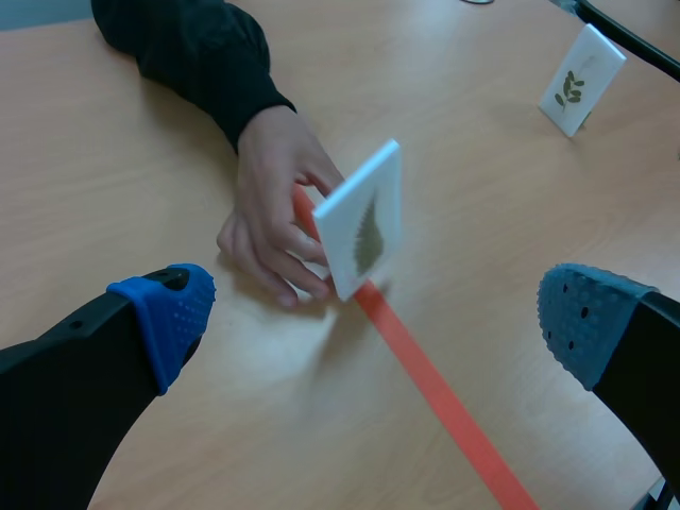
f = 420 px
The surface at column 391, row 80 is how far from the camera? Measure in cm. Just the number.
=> 46.0
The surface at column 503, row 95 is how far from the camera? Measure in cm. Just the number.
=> 46.9
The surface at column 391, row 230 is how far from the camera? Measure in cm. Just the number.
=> 29.2
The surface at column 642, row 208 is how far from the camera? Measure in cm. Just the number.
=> 39.8
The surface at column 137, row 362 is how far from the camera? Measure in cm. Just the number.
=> 8.7
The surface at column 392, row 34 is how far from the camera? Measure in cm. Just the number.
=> 50.8
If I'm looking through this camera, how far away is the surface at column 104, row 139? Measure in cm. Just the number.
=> 36.8
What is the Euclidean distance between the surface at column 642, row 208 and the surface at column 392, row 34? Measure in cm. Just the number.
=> 34.0
